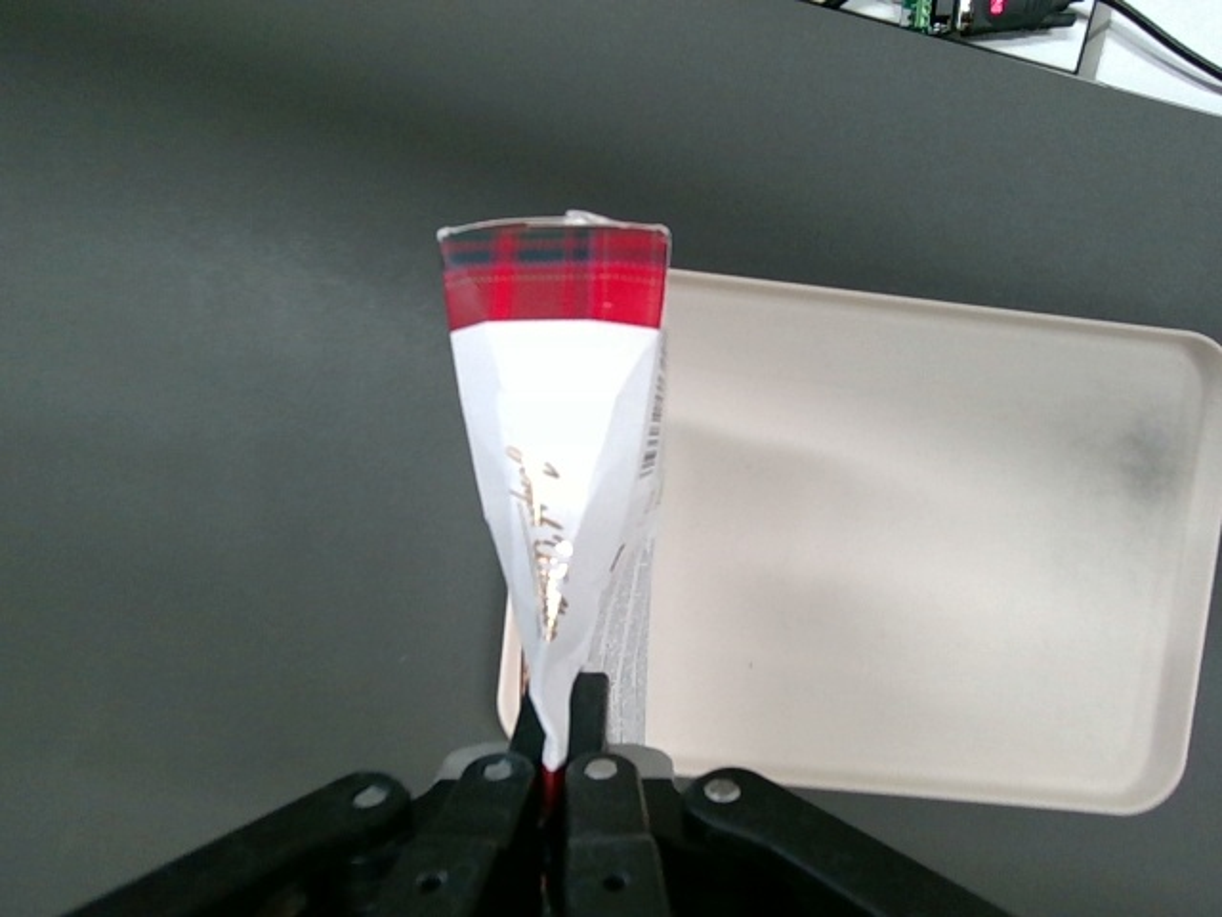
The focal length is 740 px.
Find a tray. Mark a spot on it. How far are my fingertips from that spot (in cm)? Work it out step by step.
Where the fingertips would meet: at (561, 706), depth ≈ 16.3 cm
Tray: at (944, 514), depth ≈ 40.4 cm
Ahead = object depth - fingertip depth = 40.4 - 16.3 = 24.1 cm
Right of the fingertips ≈ 19.1 cm
Down from the fingertips ≈ -2.7 cm
Straight-line distance = √(ahead² + right² + down²) = √(24.1² + 19.1² + (-2.7)²) = 30.9 cm
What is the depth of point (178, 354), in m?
0.389
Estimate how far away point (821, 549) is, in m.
0.402
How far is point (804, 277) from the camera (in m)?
0.396
